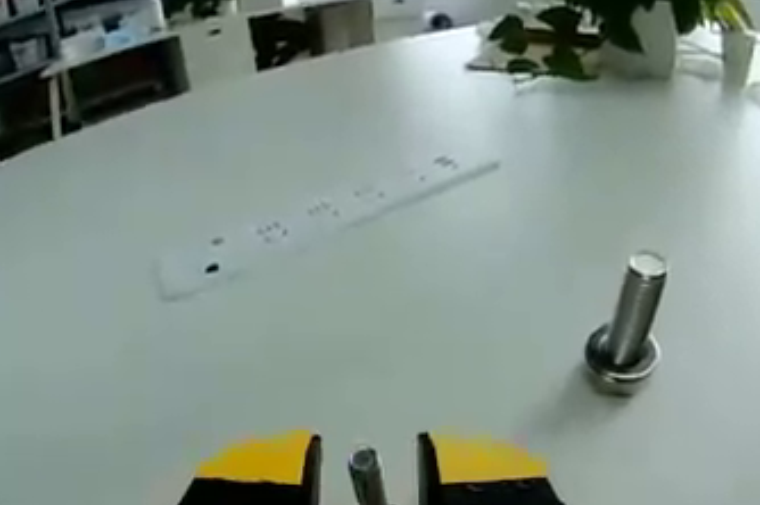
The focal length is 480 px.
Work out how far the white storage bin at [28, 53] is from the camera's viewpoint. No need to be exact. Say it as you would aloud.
three hundred eighty centimetres
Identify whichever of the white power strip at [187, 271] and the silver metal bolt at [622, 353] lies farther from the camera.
the white power strip
